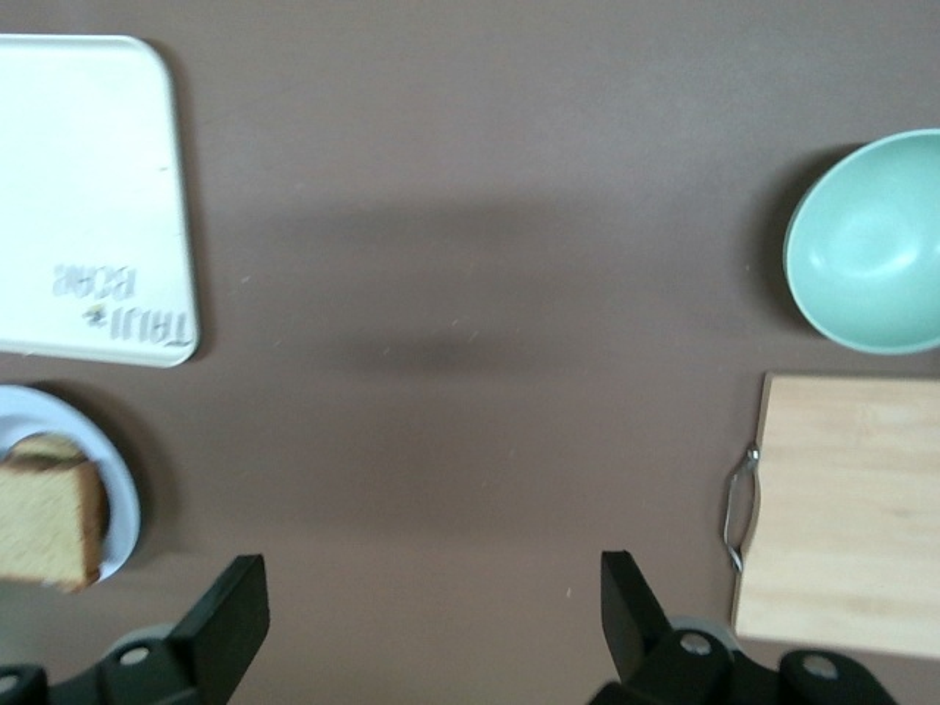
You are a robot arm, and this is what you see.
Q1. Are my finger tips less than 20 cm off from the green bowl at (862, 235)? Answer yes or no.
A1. no

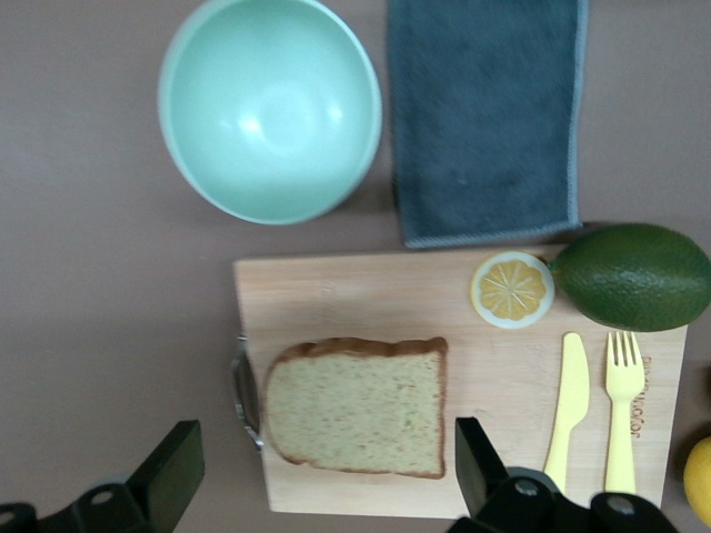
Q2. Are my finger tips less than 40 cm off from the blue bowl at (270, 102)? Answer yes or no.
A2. yes

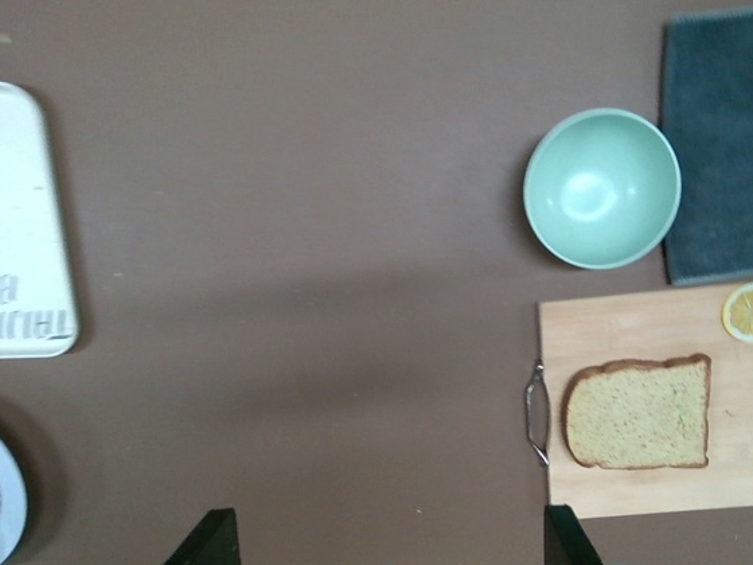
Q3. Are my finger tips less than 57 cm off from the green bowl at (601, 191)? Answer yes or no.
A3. yes

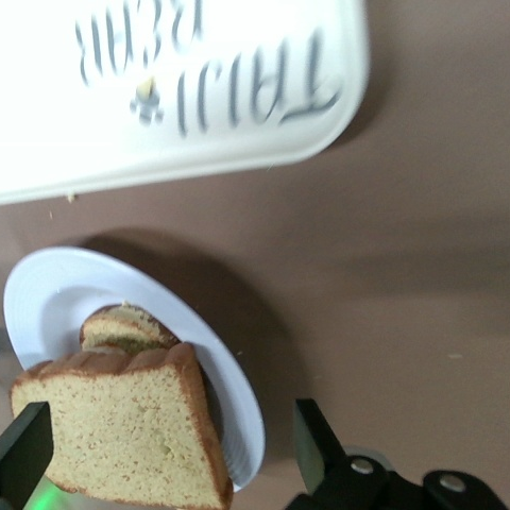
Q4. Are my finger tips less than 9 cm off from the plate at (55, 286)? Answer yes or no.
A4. no

